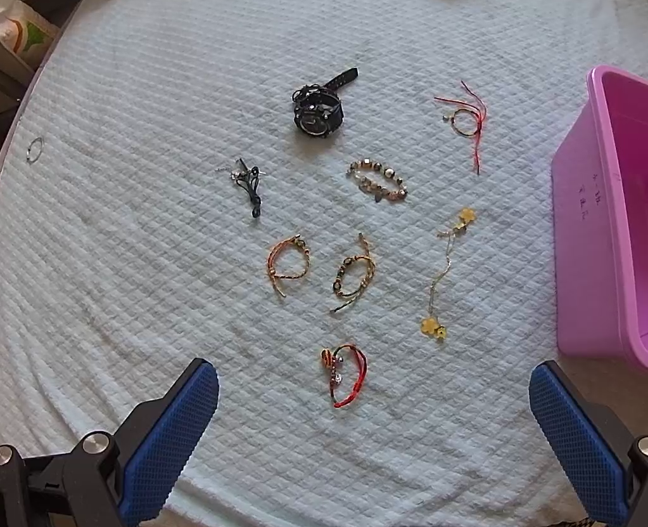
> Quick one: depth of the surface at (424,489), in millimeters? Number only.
399
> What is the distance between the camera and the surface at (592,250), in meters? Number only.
0.349
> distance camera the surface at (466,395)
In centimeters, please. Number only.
43.2
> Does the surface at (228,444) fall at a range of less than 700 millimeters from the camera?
yes
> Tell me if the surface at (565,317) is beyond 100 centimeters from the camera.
no
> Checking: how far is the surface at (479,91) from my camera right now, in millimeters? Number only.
542
